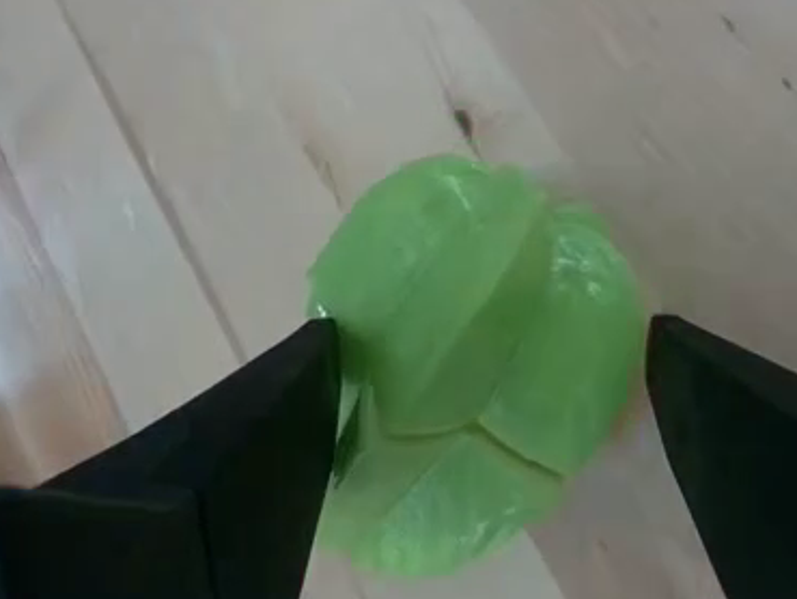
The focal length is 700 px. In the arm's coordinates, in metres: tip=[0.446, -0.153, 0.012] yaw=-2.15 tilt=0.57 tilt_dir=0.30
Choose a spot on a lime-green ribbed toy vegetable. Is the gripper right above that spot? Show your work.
Lime-green ribbed toy vegetable: pixel (470, 274)
Going straight down, the gripper lands at: (491, 351)
Error right in the picture ≈ -0.002 m
Error up in the picture ≈ 0.013 m
Picture right, in the arm's axes = (cos(yaw), sin(yaw)) = (cos(-2.15), sin(-2.15)) = (-0.547, -0.837)
Picture up, in the arm's axes = (-sin(yaw), cos(yaw)) = (0.837, -0.547)
Move = error right × picture right + error up × picture up = -0.002 × (-0.547, -0.837) + 0.013 × (0.837, -0.547) = (0.012, -0.005) m
New position = tip + move = (0.446, -0.153) + (0.012, -0.005) = (0.458, -0.158) m
Length of the move = √(0.012² + (-0.005)²) = 0.013 m
Lined up (within 0.02 m)? 0.013 < 0.02, so yes
